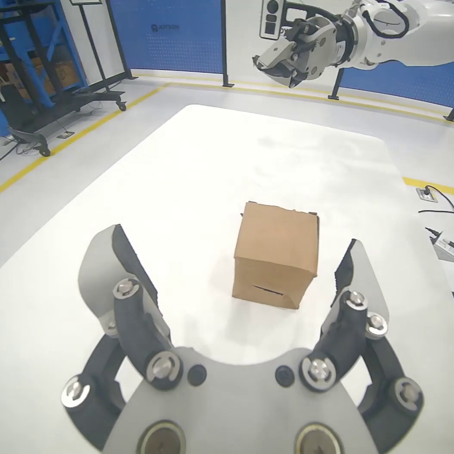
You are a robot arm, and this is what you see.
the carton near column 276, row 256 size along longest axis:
10.8 cm
